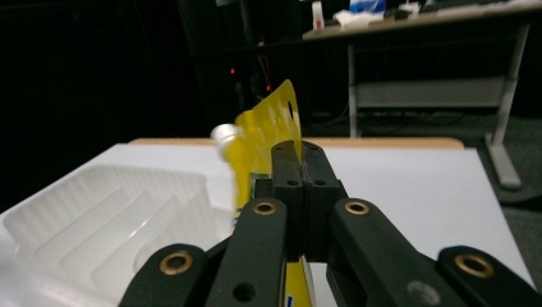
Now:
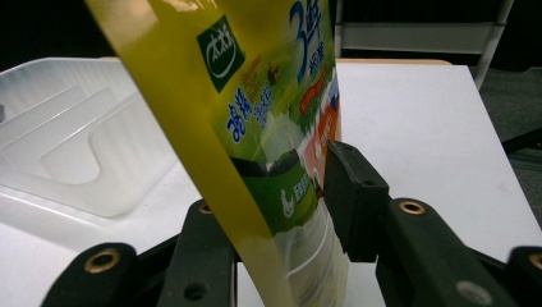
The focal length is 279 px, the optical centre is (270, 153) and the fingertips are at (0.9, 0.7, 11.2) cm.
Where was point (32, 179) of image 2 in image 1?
[84, 295]
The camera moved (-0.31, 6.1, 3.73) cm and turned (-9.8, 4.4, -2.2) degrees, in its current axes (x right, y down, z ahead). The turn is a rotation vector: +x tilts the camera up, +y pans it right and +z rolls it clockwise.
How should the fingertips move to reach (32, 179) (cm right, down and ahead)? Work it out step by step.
In image 1: (84, 295)
Lens distortion: small
Corrected for the turn = (84, 295) rotated by (9.8, -4.4, 2.2) degrees = (61, 238)
Parallax in y = 238 - 179 = 59 px
Pixels from centre = 238 - 153 = 85 px
Depth = (focal length · move down - pixels from centre · move ahead) / parallax = (279 · 6.1 - 85 · 3.73) / 59 = (1701.9 - 317.05) / 59 = 1384.85 / 59 = 23.5 cm
Right of the camera ≈ -20.3 cm
Down from the camera ≈ 2.3 cm
Offset = (right, down, depth) - fingertips = (-20.3, 2.3, 23.5) - (0.9, 0.7, 11.2) = (-21.2, 1.6, 12.3) cm
Between the fingers? no
